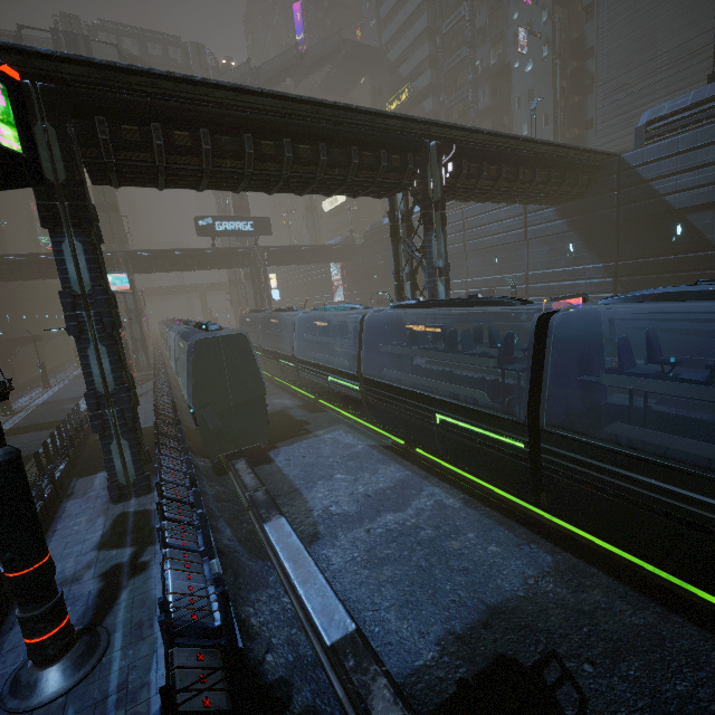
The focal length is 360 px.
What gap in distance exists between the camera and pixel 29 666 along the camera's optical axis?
590cm

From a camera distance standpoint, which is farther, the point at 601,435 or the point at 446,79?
the point at 446,79

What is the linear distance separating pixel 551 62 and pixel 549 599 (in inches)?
1791

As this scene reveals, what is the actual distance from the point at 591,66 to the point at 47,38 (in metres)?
65.5

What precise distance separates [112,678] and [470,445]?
920 cm

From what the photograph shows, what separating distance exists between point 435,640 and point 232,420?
10146 millimetres

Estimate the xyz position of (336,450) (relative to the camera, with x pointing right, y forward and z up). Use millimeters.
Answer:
(-930, 16078, -4195)

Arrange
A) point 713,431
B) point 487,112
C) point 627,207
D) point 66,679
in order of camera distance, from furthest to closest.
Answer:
point 487,112 → point 627,207 → point 713,431 → point 66,679

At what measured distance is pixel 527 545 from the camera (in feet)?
30.3

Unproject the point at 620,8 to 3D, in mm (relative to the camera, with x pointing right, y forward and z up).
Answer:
(20698, 28125, 27466)

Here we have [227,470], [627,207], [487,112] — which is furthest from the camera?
[487,112]

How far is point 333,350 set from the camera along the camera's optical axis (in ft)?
73.9

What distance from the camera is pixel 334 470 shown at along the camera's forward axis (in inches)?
561

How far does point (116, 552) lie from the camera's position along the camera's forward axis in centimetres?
899

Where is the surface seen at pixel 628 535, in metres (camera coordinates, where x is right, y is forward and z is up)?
(5.57, 7.35, -3.66)

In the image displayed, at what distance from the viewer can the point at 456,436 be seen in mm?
11109

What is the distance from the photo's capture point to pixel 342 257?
153 ft

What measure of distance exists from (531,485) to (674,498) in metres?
3.09

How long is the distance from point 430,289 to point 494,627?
12879 millimetres

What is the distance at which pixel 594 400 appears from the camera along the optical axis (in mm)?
9328

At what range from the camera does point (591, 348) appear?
898 cm

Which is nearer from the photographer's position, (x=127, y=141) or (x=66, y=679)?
(x=66, y=679)

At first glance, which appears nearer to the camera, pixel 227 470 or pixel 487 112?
pixel 227 470
